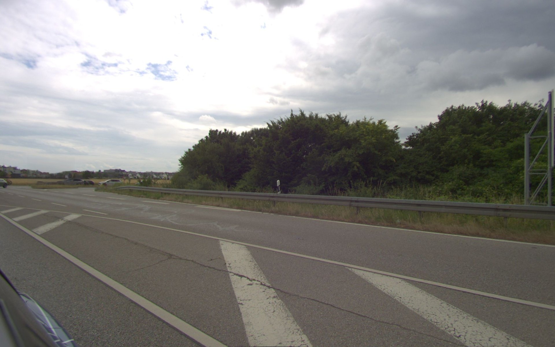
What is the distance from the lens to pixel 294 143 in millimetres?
20117

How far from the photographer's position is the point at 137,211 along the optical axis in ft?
43.3

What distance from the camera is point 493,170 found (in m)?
15.2

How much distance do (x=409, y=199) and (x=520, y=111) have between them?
43.7 feet

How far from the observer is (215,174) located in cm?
2978

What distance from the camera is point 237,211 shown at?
40.8 feet

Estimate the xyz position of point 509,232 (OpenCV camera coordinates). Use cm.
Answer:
(556, 136, 679)

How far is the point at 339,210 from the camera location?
34.1 feet

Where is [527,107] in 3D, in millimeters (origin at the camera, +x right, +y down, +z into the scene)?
(15771, -3950, 17905)

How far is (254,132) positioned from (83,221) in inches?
1321

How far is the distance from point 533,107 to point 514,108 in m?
1.13

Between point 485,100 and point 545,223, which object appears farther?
point 485,100

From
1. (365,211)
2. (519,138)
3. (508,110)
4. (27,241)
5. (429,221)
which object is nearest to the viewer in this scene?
(27,241)

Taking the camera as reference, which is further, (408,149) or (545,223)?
(408,149)

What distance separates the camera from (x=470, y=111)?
19928 millimetres

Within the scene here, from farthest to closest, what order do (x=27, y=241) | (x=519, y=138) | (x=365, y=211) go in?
(x=519, y=138) > (x=365, y=211) > (x=27, y=241)

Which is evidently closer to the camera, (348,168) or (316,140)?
(348,168)

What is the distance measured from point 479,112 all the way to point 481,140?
10.2 feet

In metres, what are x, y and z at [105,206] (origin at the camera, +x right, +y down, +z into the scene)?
(-9.15, 1.80, 15.71)

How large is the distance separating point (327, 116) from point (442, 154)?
11.2 meters

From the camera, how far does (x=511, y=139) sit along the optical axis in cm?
1744

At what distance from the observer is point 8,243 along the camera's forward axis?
6609mm

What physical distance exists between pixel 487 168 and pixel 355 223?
1072cm
